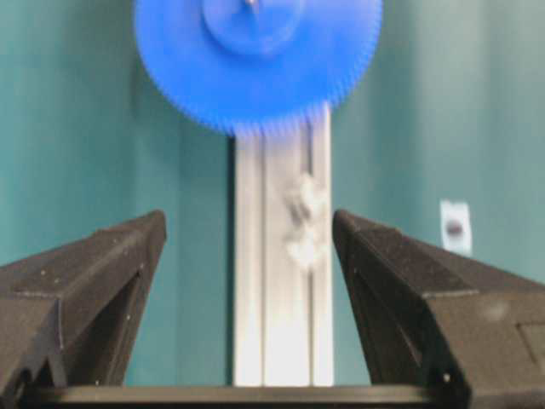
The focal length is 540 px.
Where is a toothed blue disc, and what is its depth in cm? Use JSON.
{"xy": [237, 64], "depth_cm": 33.4}
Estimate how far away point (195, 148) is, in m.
0.38
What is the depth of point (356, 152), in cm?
35.9
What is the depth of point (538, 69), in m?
0.35
